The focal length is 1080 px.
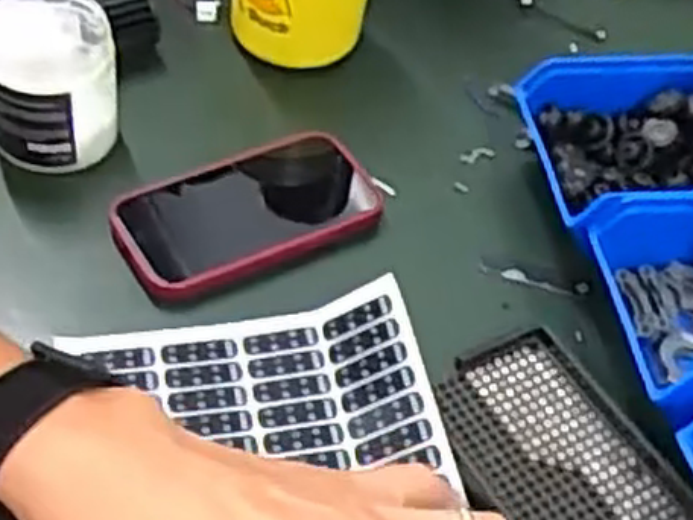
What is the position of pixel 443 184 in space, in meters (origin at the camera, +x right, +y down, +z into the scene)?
(0.060, -0.047, 0.692)

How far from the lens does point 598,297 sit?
64.0 centimetres

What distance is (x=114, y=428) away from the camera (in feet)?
1.038

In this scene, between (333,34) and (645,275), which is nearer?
(645,275)

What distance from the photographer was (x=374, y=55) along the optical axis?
0.776 m

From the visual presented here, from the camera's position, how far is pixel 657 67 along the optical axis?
0.687 m

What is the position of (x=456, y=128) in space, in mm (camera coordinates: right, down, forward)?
(73, -87, 732)

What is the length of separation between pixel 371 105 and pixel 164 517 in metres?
0.487

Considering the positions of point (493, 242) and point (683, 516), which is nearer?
point (683, 516)

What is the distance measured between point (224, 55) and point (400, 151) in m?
0.153

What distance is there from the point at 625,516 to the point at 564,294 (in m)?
0.152

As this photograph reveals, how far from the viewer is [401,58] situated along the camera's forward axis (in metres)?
0.779

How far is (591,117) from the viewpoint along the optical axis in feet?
2.253

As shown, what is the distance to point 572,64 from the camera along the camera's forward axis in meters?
0.682

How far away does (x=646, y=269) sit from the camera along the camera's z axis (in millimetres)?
623

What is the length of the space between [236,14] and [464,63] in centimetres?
16.4

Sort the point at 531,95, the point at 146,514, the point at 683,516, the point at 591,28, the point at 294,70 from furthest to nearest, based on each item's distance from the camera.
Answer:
the point at 591,28 → the point at 294,70 → the point at 531,95 → the point at 683,516 → the point at 146,514

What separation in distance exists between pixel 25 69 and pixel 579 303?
13.45 inches

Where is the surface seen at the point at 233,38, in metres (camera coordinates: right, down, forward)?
(-0.078, -0.152, 0.746)

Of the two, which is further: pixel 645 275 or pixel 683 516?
pixel 645 275

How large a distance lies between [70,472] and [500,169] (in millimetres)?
456

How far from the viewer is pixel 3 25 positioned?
621 millimetres

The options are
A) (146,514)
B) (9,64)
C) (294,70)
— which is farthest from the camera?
(294,70)
